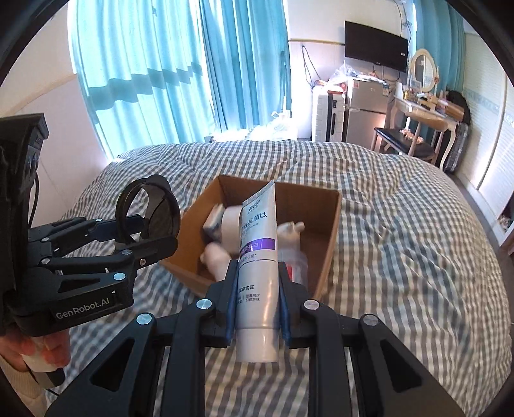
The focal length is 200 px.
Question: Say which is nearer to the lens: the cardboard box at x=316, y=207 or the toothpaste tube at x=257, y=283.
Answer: Between the cardboard box at x=316, y=207 and the toothpaste tube at x=257, y=283, the one that comes first in depth is the toothpaste tube.

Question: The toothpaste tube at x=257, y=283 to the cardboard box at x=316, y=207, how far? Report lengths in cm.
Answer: The toothpaste tube at x=257, y=283 and the cardboard box at x=316, y=207 are 24.3 centimetres apart.

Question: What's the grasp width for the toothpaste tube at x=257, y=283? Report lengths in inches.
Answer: The span of the toothpaste tube at x=257, y=283 from edge to edge is 0.8 inches.

